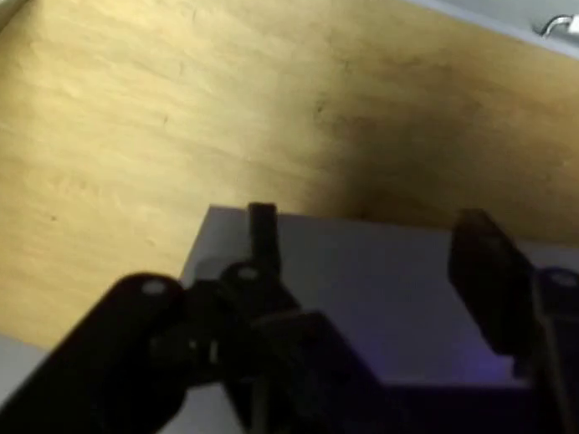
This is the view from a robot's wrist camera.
Tell me: the spot at pixel (217, 48) or the spot at pixel (493, 329), which is nearer the camera?
That would be the spot at pixel (493, 329).
Is the spot at pixel (88, 230) nearer than 0.3 meters to the camera or not? Answer yes or no.
no
Give an estimate of the distance between the spot at pixel (217, 48) and the spot at pixel (530, 203).
Roughly 0.316 meters.
Is the gap between the camera and the spot at pixel (91, 170) smaller than 0.2 meters? Answer yes or no.
no
Say the depth of the spot at pixel (530, 203).
Roughly 0.581 meters from the viewpoint.
What's the range from the camera to the spot at pixel (306, 78)?
About 0.528 meters.
At what distance from the camera does the spot at pixel (139, 107) appear?
Its depth is about 0.550 meters.
